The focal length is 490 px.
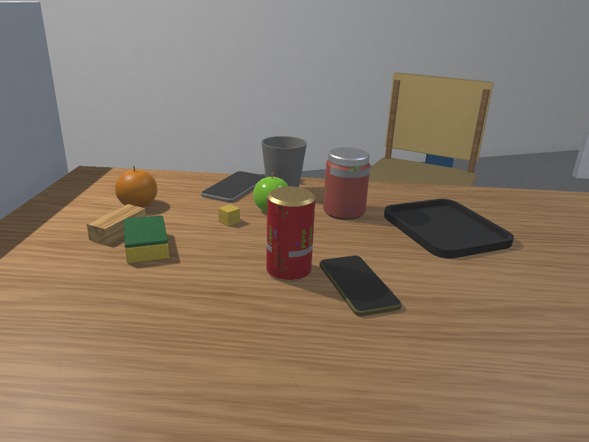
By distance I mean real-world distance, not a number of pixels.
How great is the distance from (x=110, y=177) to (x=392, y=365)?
2.504ft

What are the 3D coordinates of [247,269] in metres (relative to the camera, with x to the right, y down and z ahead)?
(-0.070, 0.071, 0.722)

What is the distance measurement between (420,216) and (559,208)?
30.7 centimetres

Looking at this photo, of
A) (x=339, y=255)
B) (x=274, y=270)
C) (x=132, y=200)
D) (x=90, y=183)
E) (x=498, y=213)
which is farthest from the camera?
(x=90, y=183)

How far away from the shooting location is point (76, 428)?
1.478 ft

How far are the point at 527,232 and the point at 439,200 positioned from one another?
0.551ft

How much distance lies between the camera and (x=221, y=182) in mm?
1026

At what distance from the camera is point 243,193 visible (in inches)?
38.54

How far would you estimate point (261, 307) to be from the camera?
63.5 centimetres

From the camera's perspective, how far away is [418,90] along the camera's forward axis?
7.061 feet

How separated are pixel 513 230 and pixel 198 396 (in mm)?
645

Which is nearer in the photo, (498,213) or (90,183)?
(498,213)

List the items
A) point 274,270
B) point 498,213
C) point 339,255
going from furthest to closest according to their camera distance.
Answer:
point 498,213, point 339,255, point 274,270

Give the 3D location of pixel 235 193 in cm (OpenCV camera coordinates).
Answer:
(-11.6, -5.5, 97.2)

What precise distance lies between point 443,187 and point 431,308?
48.5 centimetres

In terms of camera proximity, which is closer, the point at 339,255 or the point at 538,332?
the point at 538,332

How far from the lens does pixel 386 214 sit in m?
0.898

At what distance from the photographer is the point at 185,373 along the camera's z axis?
1.705 feet

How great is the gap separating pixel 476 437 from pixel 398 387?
87mm

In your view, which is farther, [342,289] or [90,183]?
[90,183]

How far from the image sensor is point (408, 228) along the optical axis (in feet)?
2.745

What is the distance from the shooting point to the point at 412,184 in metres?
1.079

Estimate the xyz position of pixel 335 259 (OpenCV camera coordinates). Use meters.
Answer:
(0.062, 0.058, 0.740)
